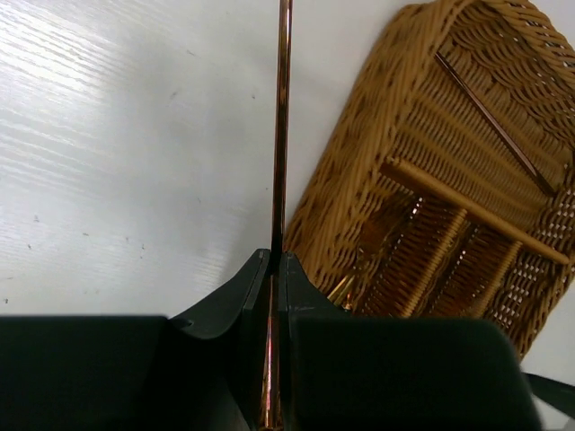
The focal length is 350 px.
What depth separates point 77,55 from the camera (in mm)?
188

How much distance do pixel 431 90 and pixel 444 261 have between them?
166mm

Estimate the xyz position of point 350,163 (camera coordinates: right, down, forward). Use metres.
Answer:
(0.040, -0.035, 0.226)

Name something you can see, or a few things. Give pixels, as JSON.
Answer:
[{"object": "thin reddish-brown chopstick", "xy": [283, 135]}]

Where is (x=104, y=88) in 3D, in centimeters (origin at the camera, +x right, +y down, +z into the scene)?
(-10.4, -7.4, 19.8)

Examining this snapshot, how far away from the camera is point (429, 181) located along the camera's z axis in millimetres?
234

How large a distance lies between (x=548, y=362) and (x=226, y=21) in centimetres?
63.0

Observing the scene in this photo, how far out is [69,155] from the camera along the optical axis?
7.96 inches

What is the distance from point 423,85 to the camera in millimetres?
270

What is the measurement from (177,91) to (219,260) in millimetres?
120

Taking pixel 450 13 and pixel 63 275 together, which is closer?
pixel 450 13

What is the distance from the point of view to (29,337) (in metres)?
0.033

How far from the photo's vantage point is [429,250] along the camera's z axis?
27.3cm

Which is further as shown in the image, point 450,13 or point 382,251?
point 382,251

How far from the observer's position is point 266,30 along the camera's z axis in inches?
8.70

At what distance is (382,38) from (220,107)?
12.4 cm

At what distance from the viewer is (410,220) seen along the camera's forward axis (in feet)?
0.981

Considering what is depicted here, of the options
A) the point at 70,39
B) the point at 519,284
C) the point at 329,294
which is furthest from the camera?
the point at 519,284
